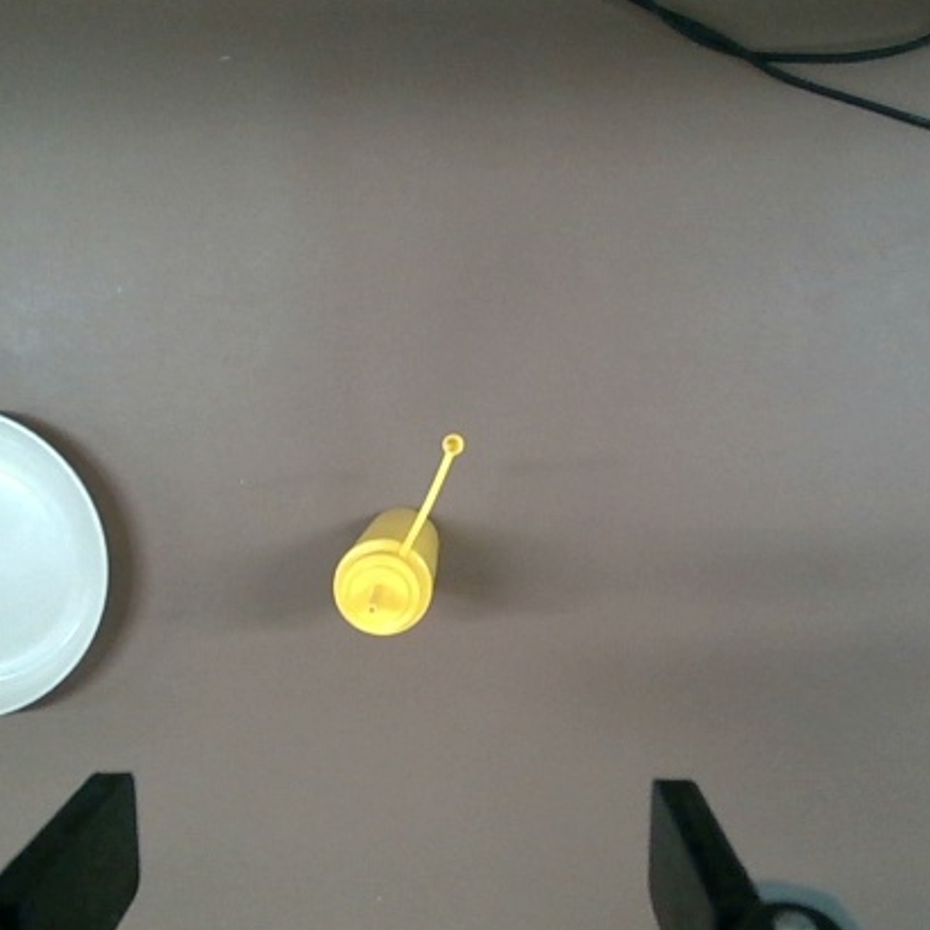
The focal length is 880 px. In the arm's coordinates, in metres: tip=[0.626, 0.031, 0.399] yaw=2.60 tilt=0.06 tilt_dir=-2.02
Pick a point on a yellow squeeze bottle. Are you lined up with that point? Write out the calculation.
Yellow squeeze bottle: at (386, 572)
Going straight down, the gripper lands at: (437, 561)
Gap right in the image ≈ -0.023 m
Gap up in the image ≈ 0.003 m
Image right, in the arm's axes = (cos(yaw), sin(yaw)) = (cos(2.60), sin(2.60)) = (-0.857, 0.516)
Image up, in the arm's axes = (-sin(yaw), cos(yaw)) = (-0.516, -0.857)
Move = gap right × image right + gap up × image up = -0.023 × (-0.857, 0.516) + 0.003 × (-0.516, -0.857) = (0.018, -0.014) m
Goal = tip + move = (0.626, 0.031) + (0.018, -0.014) = (0.644, 0.017) m
Length of the move = √(0.018² + (-0.014)²) = 0.023 m
Lined up (within 0.02 m)? 0.023 ≥ 0.02, so no
